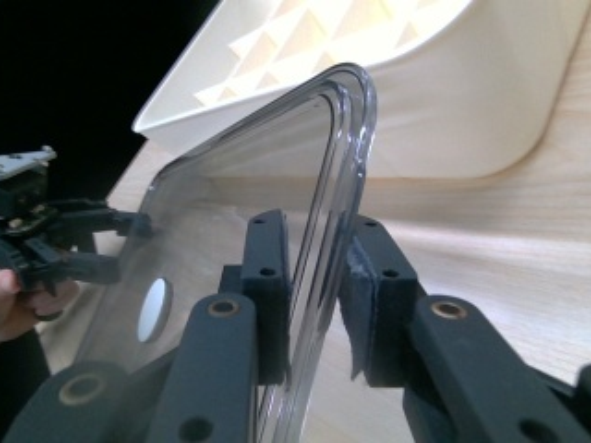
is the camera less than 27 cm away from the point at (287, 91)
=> yep
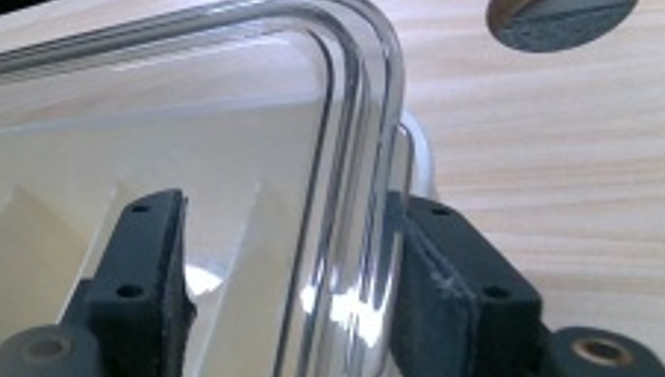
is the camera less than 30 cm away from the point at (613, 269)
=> yep
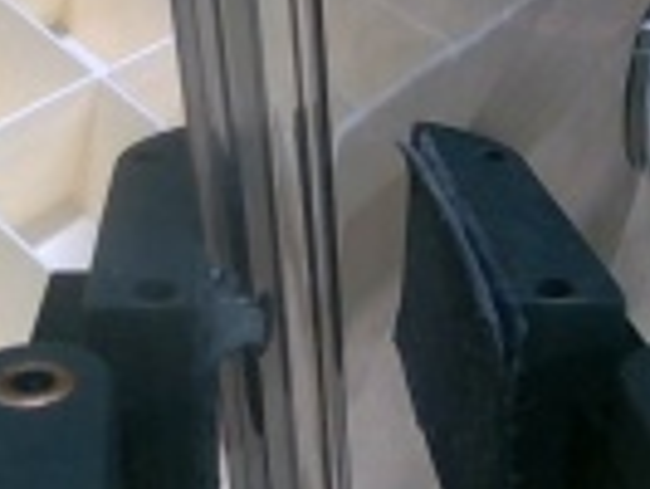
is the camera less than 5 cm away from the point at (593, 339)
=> nope
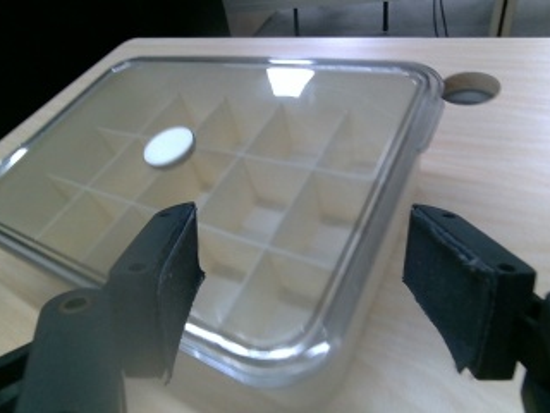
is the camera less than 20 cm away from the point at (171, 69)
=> nope
